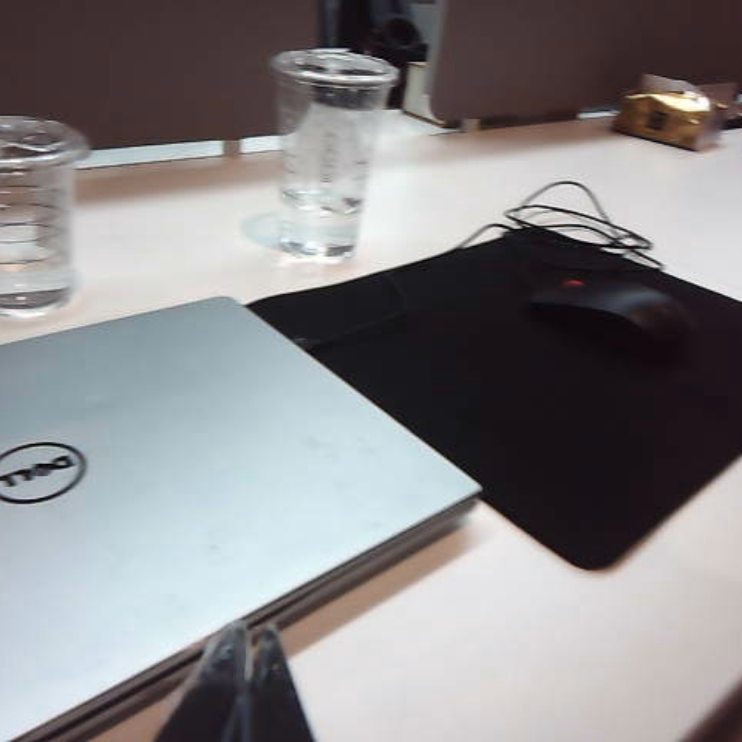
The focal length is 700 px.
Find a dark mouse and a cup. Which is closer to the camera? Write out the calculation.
Dark mouse: pixel (633, 316), depth ≈ 47.3 cm
Cup: pixel (3, 169), depth ≈ 40.4 cm
Compare the depths: 40.4 < 47.3
Closer to the camera: cup
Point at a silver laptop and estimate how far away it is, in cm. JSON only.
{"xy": [71, 501], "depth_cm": 28.9}
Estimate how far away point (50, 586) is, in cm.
25.3
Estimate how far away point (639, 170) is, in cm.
93.1
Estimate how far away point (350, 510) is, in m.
0.30
